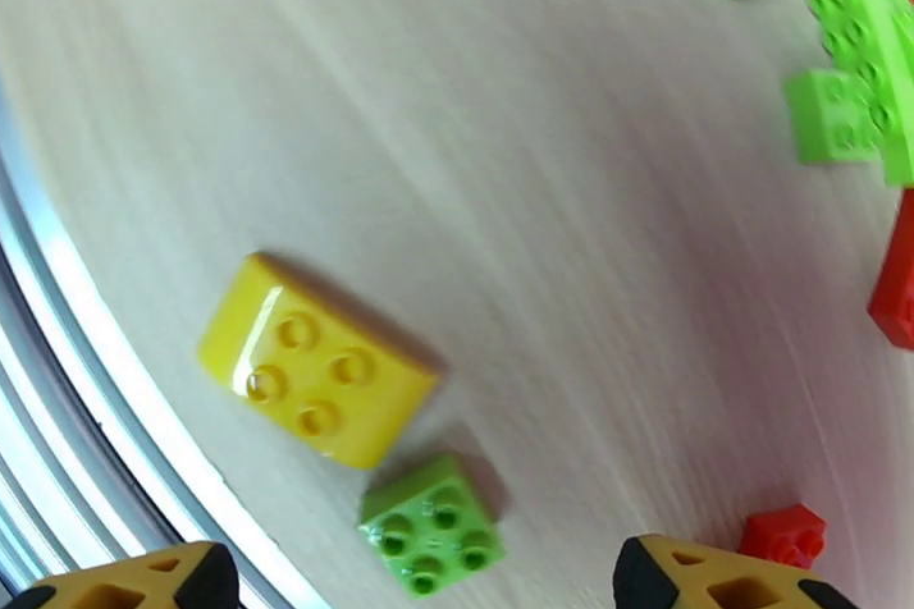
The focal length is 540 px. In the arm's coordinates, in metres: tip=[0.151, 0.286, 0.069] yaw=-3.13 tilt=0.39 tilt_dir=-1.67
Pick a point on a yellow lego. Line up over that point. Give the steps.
Yellow lego: pixel (320, 362)
Spot straight below the gripper: (417, 463)
Error right in the image ≈ -0.024 m
Error up in the image ≈ 0.031 m
Image right, in the arm's axes = (cos(yaw), sin(yaw)) = (cos(-3.13), sin(-3.13)) = (-1.000, -0.012)
Image up, in the arm's axes = (-sin(yaw), cos(yaw)) = (0.012, -1.000)
Move = error right × image right + error up × image up = -0.024 × (-1.000, -0.012) + 0.031 × (0.012, -1.000) = (0.024, -0.031) m
New position = tip + move = (0.151, 0.286) + (0.024, -0.031) = (0.175, 0.255) m
Distance to move = √(0.024² + (-0.031)²) = 0.039 m
Lined up already (within 0.02 m)? 0.039 ≥ 0.02, so no
